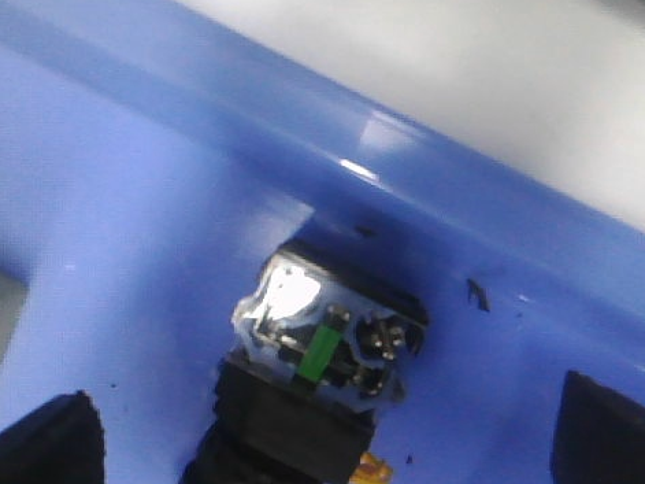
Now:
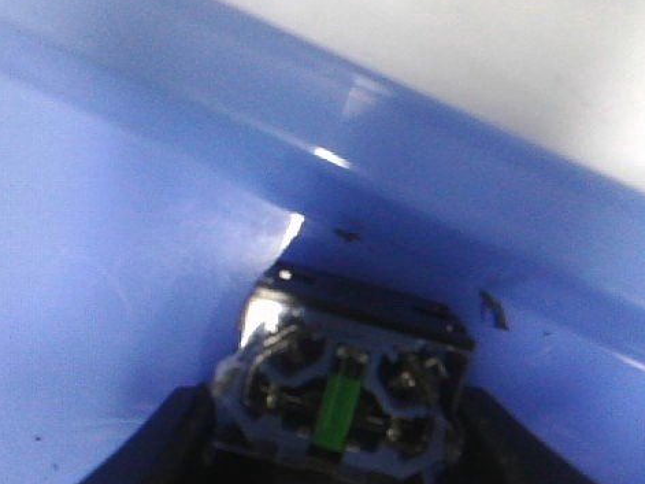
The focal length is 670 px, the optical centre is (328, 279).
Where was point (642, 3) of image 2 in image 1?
[599, 61]
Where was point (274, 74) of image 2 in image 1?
[315, 107]
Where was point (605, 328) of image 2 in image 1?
[562, 310]
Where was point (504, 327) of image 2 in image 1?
[486, 309]
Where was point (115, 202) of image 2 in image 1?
[186, 199]
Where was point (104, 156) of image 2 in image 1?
[180, 164]
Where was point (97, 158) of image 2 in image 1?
[175, 164]
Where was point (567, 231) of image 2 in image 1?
[524, 228]
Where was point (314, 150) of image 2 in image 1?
[340, 161]
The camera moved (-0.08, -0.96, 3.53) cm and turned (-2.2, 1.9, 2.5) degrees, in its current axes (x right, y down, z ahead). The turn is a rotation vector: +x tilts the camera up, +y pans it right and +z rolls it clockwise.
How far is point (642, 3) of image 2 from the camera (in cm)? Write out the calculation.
In image 1: (599, 61)
Lens distortion: small
With the camera's turn undone = (599, 61) rotated by (2.2, -1.9, -2.5) degrees = (567, 24)
Disparity in x = 567 - 642 = -75 px
Pixels from centre = 567 - 328 = 239 px
Depth = (focal length · move right - pixels from centre · move ahead) / disparity = (670 · (-0.08) - 239 · 3.53) / (-75) = (-53.6 - 843.67) / (-75) = -897.27 / (-75) = 12.0 cm
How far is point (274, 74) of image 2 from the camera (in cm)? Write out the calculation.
In image 1: (315, 107)
Lens distortion: small
With the camera's turn undone = (315, 107) rotated by (2.2, -1.9, -2.5) degrees = (284, 80)
Disparity in x = 284 - 274 = 10 px
Pixels from centre = 284 - 328 = -44 px
Depth = (focal length · move right - pixels from centre · move ahead) / disparity = (670 · (-0.08) - (-44) · 3.53) / 10 = (-53.6 - (-155.32)) / 10 = 101.72 / 10 = 10.2 cm
